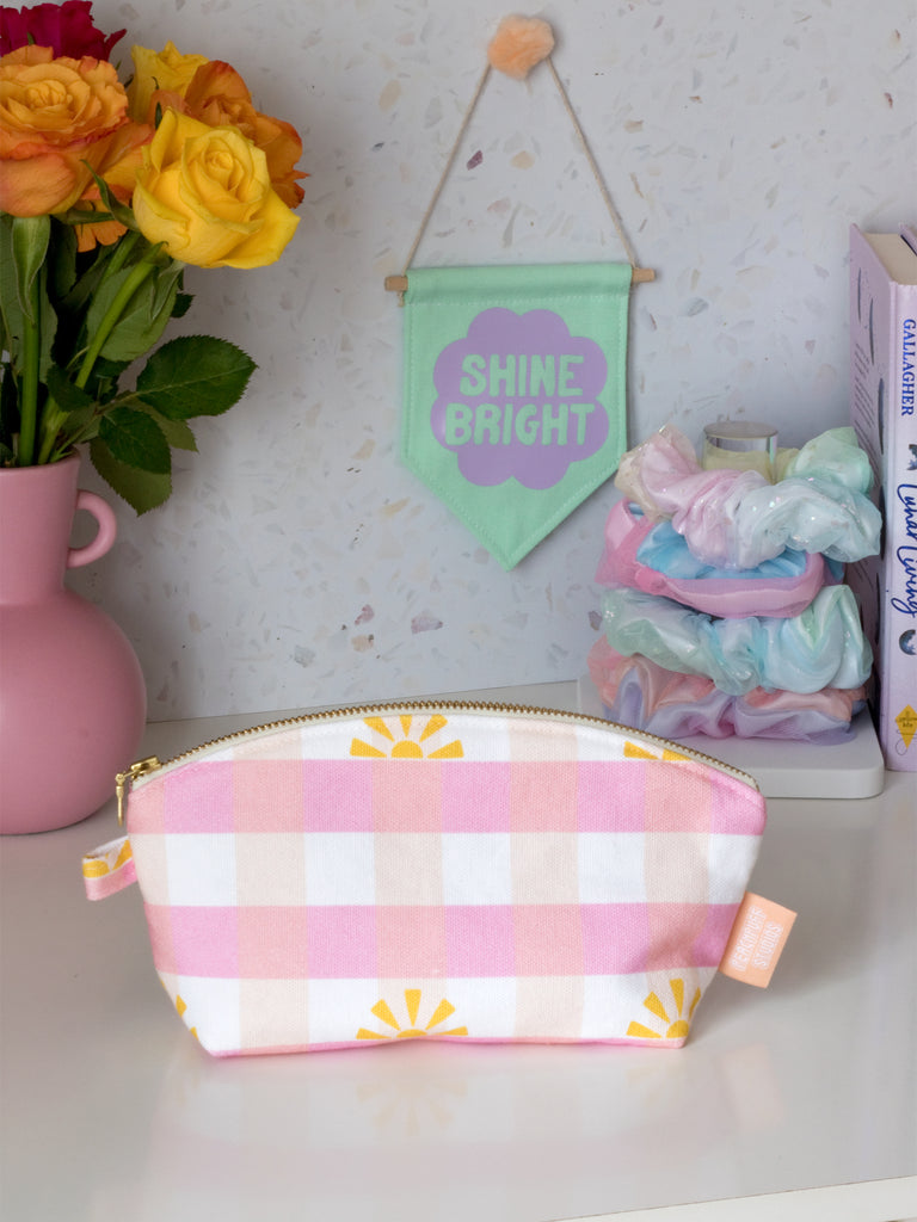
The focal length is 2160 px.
Q1. camera to the stack of scrunchie distance pls
Tell me briefly.
A1. 0.919 m from the camera.

Q2. What's the z-distance of the gold zipper at (x=408, y=705) from the camera? Answer in a sentence.
A2. The gold zipper at (x=408, y=705) sits about 0.735 m away.

Q3. For this image, is the orange fabric label tag less than 0.4 m away from the camera? (Y/N)
A3. N.

Q4. Taking depth into account, what's the distance between the wooden dowel rod at (x=634, y=277) and the orange fabric label tag at (x=756, y=939)? Tell me briefly.
A4. Estimated: 0.352 m.

Q5. distance from camera to the pink gingham zip pouch? Tell me briefly.
A5. 0.739 m from the camera.

Q6. what's the real distance the gold zipper at (x=408, y=705) to the stack of scrunchie at (x=736, y=592)
Tell me briefly.
A6. About 0.231 m, straight-line.

Q7. Give me the direct distance from the pink gingham zip pouch at (x=436, y=880) to the point at (x=675, y=482). Tell me briefly.
A7. Roughly 0.262 m in a straight line.

Q8. Checking: how far is the wooden dowel rod from my camera right now? Tell me briefly.
A8. Depth: 0.986 m.

